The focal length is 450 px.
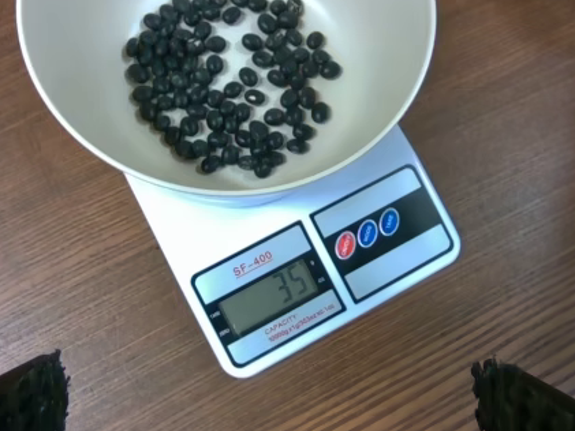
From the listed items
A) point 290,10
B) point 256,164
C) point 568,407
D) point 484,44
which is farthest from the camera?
point 484,44

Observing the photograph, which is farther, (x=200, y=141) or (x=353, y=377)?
(x=353, y=377)

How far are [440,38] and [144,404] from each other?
294mm

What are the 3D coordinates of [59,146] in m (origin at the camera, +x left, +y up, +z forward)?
(0.138, 0.042, 0.266)

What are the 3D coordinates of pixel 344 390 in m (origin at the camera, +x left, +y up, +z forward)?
(-0.032, -0.100, 0.250)

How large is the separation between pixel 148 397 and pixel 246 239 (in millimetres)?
103

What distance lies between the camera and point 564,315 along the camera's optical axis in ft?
0.880

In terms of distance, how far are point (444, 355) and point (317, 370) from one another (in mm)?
76

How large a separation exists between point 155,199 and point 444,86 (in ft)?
0.650

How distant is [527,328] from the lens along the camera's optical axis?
265 millimetres

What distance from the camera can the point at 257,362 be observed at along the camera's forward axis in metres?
0.234

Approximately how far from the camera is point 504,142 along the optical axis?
0.289m

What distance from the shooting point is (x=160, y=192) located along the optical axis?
24.1cm

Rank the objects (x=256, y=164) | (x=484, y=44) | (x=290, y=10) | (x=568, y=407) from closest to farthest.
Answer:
(x=568, y=407) < (x=256, y=164) < (x=290, y=10) < (x=484, y=44)

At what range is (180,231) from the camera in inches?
9.36

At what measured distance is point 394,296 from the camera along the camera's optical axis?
0.262 meters

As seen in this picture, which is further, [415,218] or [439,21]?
[439,21]

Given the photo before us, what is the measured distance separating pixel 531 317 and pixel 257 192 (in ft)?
0.663

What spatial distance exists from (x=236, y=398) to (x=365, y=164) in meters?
0.150

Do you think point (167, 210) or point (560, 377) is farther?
point (560, 377)

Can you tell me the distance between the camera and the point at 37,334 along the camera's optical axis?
0.243 m

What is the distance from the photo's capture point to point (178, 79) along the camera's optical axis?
233 mm

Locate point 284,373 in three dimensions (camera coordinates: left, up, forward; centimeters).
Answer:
(0.2, -8.9, 24.9)
